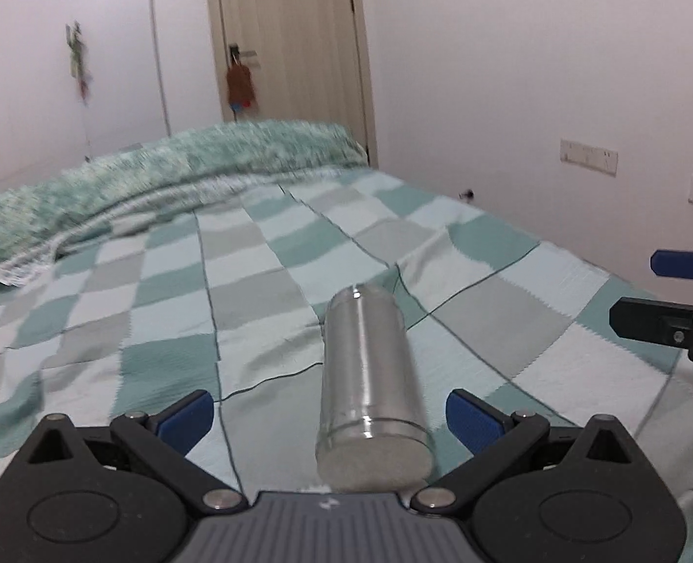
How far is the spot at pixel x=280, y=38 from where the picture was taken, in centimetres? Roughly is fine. 172
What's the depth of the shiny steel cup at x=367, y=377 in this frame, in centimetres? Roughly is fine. 19
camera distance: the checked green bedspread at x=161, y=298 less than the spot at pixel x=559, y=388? no
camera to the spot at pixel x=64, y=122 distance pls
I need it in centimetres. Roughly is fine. 134
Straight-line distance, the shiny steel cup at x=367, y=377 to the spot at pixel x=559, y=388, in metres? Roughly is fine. 0.15
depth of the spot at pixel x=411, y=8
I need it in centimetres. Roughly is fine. 155
